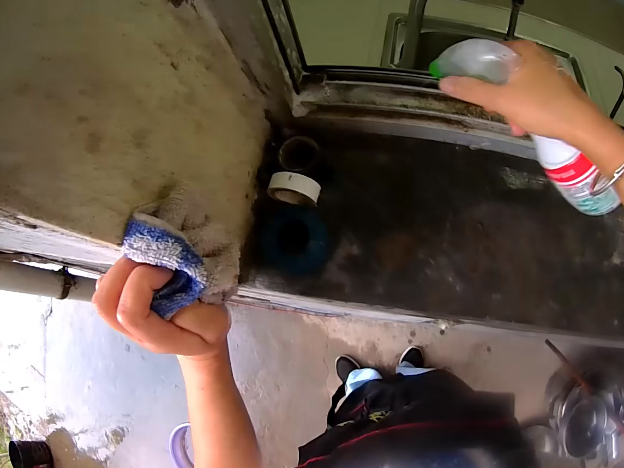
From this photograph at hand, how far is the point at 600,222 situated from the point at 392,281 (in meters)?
0.27

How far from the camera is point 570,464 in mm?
161

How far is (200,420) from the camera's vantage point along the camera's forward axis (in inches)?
10.68

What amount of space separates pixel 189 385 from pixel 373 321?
1.19m

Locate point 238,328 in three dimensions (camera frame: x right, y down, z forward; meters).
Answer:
(-0.377, 0.461, 1.621)

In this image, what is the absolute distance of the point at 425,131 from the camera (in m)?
0.34

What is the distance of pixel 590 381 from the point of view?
2.868 ft

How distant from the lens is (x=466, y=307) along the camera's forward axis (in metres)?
0.31

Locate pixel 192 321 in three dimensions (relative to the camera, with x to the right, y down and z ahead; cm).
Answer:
(-7.8, 5.4, 20.4)

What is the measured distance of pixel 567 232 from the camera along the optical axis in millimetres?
300

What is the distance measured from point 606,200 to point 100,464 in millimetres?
2742

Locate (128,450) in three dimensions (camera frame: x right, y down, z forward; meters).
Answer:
(-1.247, 1.291, 1.591)

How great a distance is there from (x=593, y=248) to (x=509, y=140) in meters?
0.16

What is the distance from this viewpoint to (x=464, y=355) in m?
1.27

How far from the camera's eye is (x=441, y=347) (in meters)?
1.27

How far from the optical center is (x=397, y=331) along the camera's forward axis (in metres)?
1.36
